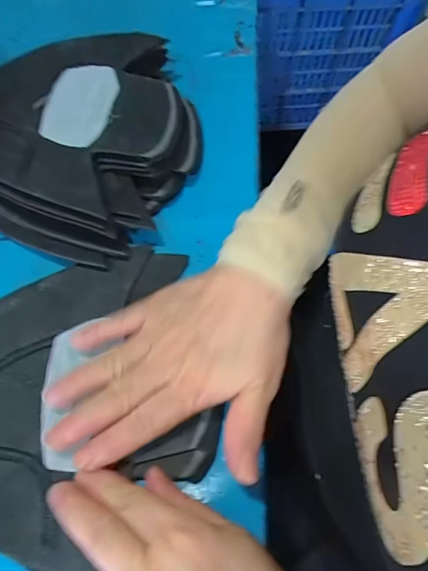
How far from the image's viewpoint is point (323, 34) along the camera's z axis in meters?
0.761

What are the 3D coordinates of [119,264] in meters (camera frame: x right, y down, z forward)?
(-0.072, -0.016, 0.302)

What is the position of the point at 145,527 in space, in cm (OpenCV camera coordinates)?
(-3.3, 11.8, 19.4)

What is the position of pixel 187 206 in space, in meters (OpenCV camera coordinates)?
(-0.023, -0.068, 0.341)

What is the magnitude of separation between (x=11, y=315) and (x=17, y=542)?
0.454 feet

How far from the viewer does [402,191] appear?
17.7 cm

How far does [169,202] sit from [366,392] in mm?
226

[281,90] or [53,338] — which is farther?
[281,90]

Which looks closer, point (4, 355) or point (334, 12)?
point (4, 355)

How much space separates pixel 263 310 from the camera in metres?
0.237

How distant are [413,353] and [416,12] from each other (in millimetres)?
852

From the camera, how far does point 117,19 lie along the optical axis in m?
0.604

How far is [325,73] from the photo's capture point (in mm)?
846

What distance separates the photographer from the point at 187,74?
1.396ft

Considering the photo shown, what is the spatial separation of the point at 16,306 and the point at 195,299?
0.134 metres

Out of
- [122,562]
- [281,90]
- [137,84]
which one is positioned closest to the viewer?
[122,562]

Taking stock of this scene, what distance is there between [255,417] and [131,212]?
175 millimetres

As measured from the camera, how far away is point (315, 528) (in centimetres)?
32.7

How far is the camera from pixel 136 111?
0.333m

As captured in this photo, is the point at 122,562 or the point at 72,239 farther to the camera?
the point at 72,239

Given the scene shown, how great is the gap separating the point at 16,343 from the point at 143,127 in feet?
0.636

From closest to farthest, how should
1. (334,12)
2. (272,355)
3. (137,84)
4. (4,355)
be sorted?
(272,355), (4,355), (137,84), (334,12)

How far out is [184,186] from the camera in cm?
34.7
